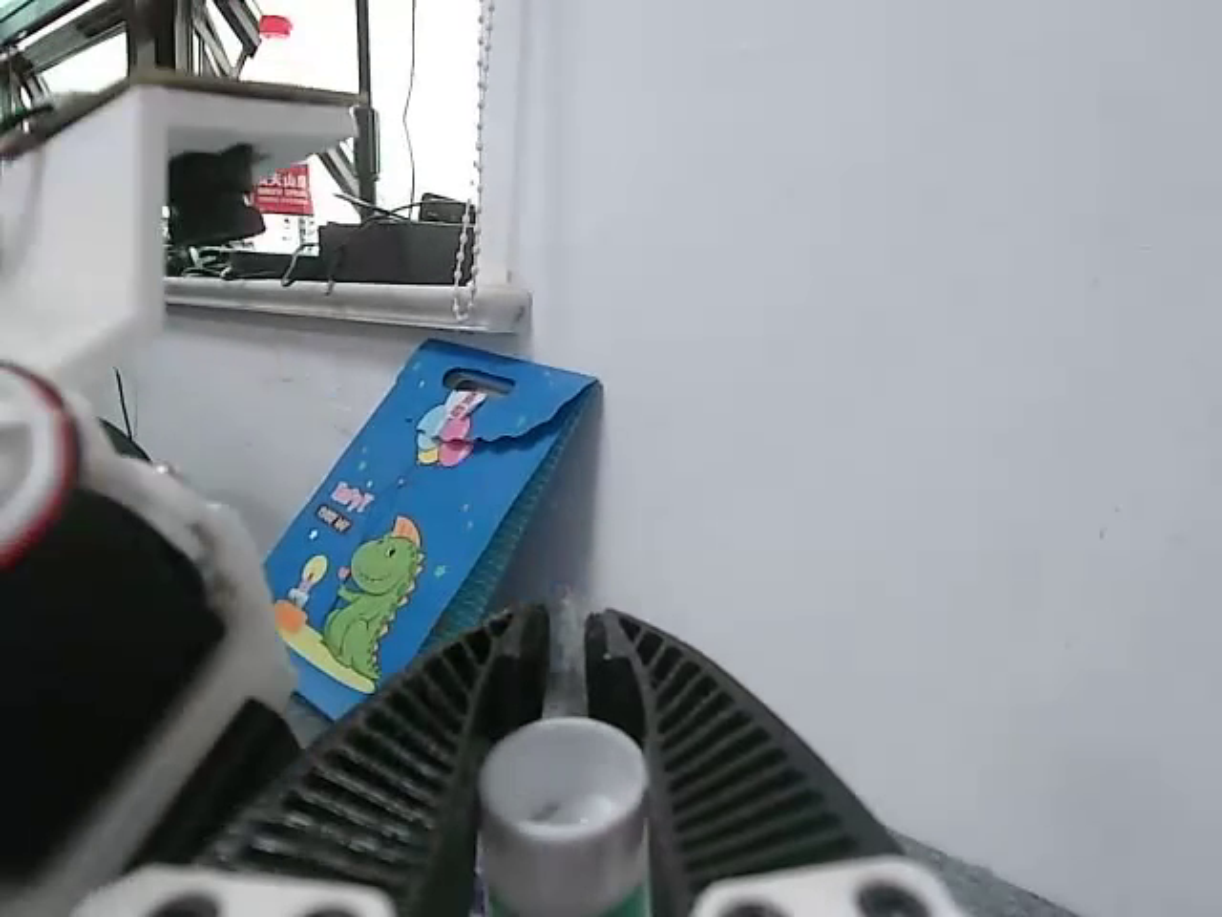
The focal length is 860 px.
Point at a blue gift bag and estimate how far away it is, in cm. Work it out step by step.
Position in the image: (388, 564)
Endpoints: (298, 693), (535, 365)
Size in the image = sqrt((535 - 298)**2 + (693 - 365)**2) = 405 px
Physical size ~ 26.3 cm
Depth = focal length * physical size / size in the image = 860 * 26.3 / 405 = 55.8 cm
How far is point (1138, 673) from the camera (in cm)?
38.4
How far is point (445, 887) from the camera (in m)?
0.082
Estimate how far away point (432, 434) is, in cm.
61.6
